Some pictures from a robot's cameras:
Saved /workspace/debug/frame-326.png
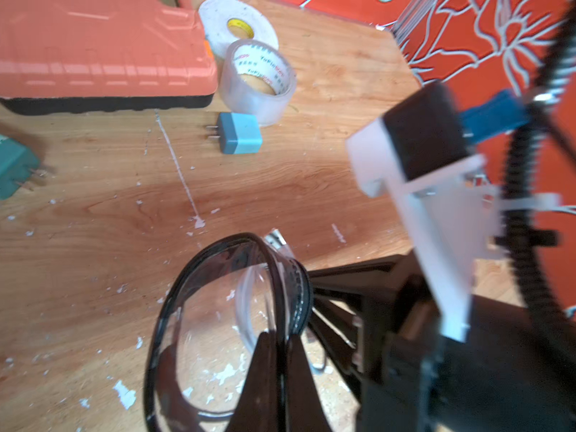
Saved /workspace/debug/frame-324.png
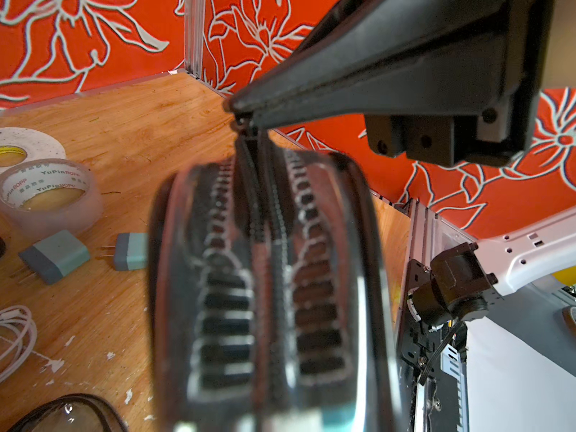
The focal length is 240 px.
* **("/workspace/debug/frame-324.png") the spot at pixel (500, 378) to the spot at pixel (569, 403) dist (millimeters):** 150
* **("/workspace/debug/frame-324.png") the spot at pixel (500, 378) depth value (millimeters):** 401
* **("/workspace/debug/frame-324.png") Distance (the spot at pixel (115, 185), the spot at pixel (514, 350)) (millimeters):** 764
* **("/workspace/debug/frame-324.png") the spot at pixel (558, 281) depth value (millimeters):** 551
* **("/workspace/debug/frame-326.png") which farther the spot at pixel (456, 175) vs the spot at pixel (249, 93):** spot at pixel (249, 93)
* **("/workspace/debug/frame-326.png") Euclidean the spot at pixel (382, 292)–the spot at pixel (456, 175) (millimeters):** 56
